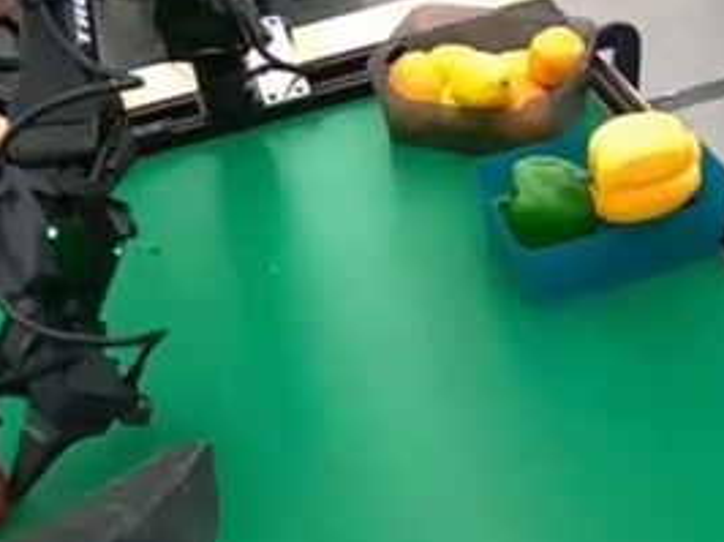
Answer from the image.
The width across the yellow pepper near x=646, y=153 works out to 86 millimeters.
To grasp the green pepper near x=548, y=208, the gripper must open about 68 millimeters.
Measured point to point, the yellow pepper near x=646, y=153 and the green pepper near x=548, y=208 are 79 millimeters apart.
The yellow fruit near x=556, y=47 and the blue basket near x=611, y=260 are 227 millimeters apart.
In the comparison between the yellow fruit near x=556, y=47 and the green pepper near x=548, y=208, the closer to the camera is the green pepper.
